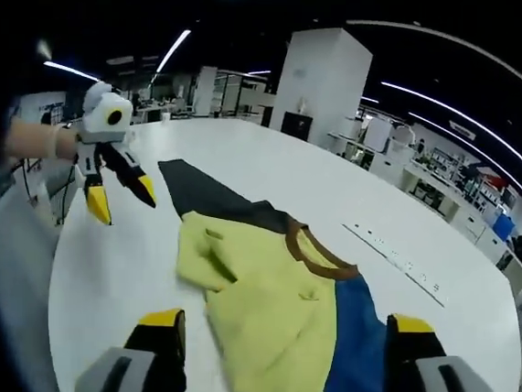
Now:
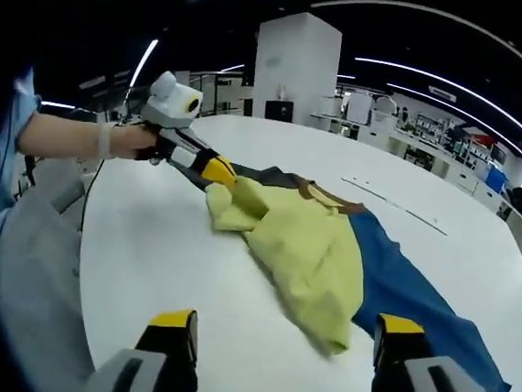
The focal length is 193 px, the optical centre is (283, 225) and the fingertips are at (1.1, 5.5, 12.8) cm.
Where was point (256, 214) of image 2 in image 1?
[226, 275]
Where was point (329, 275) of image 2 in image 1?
[288, 368]
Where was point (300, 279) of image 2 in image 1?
[251, 375]
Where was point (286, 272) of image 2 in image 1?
[237, 363]
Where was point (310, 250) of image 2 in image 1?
[272, 339]
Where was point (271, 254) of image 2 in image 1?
[226, 335]
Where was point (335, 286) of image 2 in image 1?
[291, 381]
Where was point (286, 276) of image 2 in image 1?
[236, 369]
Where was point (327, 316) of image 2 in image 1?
out of view
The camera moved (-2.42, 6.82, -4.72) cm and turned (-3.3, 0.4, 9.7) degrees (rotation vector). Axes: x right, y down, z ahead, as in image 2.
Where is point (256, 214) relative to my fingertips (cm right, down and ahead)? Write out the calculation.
Match in image 1: (226, 275)
Lens distortion: small
Without the rotation = (226, 275) rotated by (3.3, -0.4, -9.7) degrees = (234, 272)
Parallax in y = 272 - 214 = 58 px
Pixels from centre = 272 - 225 = 47 px
Depth = (focal length * move down - pixels from centre * move ahead) / parallax = (193 * 6.82 - 47 * (-4.72)) / 58 = (1316.26 - (-221.84)) / 58 = 1538.1 / 58 = 26.5 cm
Right of the camera = (x - centre x) * depth / focal length = (256 - 283) * 26.5 / 193 = -3.7 cm
Down from the camera = (y - centre y) * depth / focal length = (214 - 225) * 26.5 / 193 = -1.5 cm
From the fingertips = (right, down, depth) - fingertips = (-3.7, -1.5, 26.5) - (1.1, 5.5, 12.8) = (-4.8, -7.0, 13.7) cm
Between the fingers? no
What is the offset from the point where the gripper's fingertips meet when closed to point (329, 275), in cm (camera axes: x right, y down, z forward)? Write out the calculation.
Match in image 1: (288, 368)
Lens distortion: too large to triangulate
Estimated depth ≈ 20.1 cm
Right of the camera ≈ 5.0 cm
Down from the camera ≈ 5.4 cm
From the fingertips = (right, down, depth) - fingertips = (5.0, 5.4, 20.1) - (1.1, 5.5, 12.8) = (3.9, -0.1, 7.3) cm
Between the fingers? no
